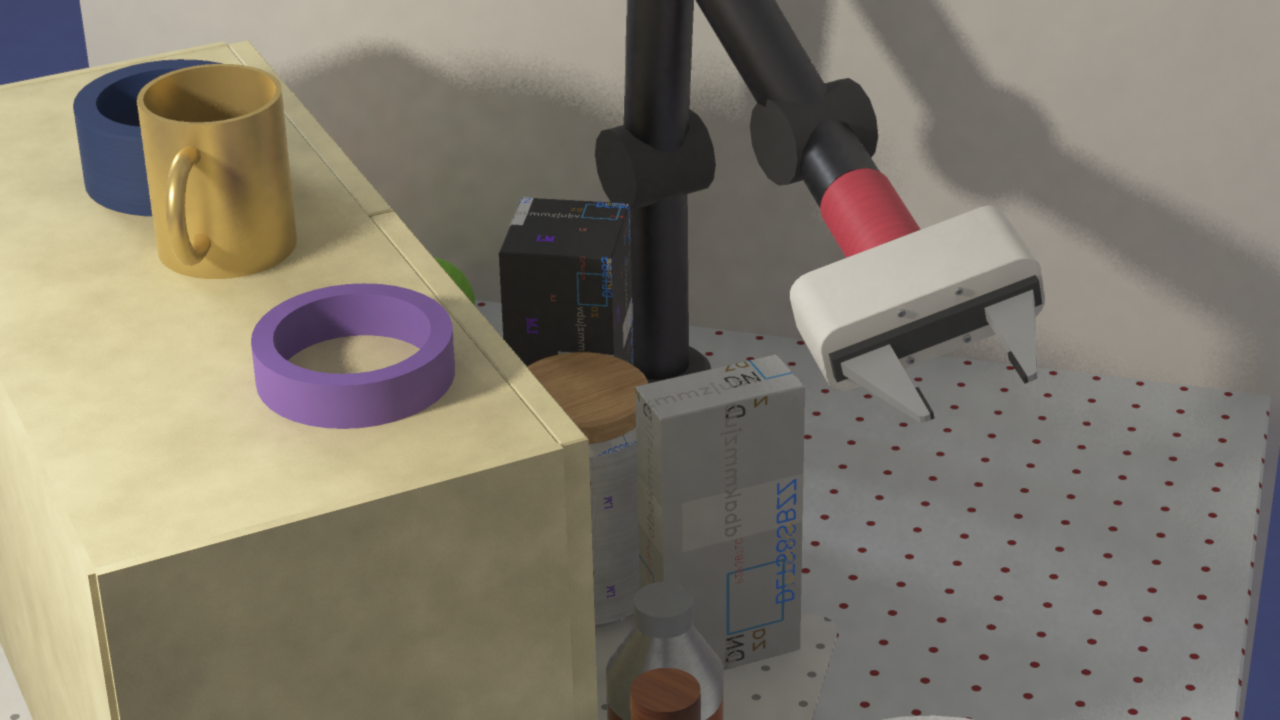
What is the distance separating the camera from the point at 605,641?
1477mm

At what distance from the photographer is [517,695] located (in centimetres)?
122.6

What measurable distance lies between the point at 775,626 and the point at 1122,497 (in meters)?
0.281

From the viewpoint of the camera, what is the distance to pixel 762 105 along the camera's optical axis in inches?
59.66

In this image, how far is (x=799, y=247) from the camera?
173.7 centimetres

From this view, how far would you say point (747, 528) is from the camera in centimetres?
140.6

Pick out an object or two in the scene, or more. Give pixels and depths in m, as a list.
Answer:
- mug (218, 170): 1.279 m
- bottle (664, 647): 1.262 m

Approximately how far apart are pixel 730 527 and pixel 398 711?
27.2 centimetres

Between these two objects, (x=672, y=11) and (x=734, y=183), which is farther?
(x=734, y=183)

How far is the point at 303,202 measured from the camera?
138.3 cm

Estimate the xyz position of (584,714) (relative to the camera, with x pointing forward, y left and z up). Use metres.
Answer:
(1.257, 0.028, -0.177)

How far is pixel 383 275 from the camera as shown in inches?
51.63

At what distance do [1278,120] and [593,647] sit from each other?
63.2cm

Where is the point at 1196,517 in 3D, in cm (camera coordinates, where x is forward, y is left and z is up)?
(157.9, -34.9, -9.9)

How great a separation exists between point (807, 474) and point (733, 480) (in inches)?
9.82

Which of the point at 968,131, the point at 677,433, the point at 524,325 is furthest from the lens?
the point at 968,131

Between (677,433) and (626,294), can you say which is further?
(626,294)

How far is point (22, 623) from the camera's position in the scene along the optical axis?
135.7 cm
